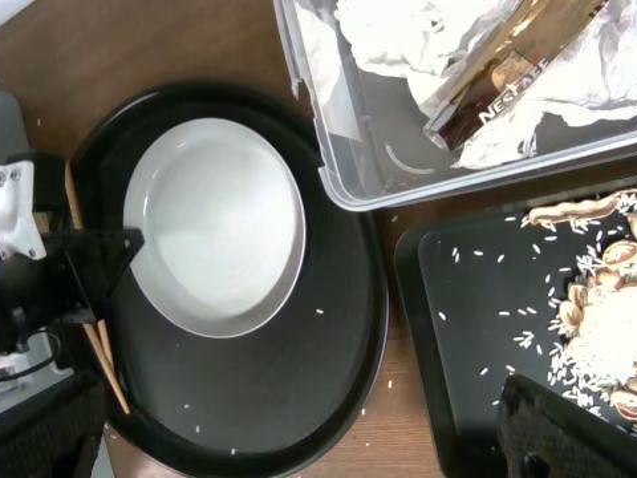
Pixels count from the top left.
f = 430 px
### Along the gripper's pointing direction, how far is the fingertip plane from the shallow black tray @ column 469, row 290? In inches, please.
Approx. 8 inches

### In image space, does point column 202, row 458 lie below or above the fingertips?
Below

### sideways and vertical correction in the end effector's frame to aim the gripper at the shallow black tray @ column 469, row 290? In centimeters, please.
Right 12 centimeters; down 9 centimeters

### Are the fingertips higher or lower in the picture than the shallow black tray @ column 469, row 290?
Lower

